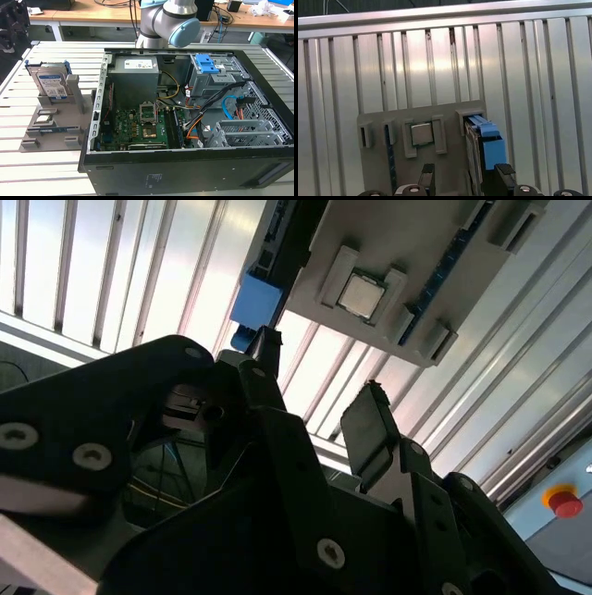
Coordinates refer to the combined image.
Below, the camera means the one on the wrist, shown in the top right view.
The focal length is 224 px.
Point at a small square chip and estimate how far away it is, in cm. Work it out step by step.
Location: (421, 133)
Opposite edges: (420, 124), (423, 144)
Size in pixels = √((423 - 420)² + (144 - 124)²) = 20 px
Actual size ≈ 3.3 cm
Depth = focal length · actual size / size in pixels = 224 · 3.3 / 20 = 37.0 cm
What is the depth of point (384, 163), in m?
0.354
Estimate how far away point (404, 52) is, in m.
0.377
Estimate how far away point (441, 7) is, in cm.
37.3
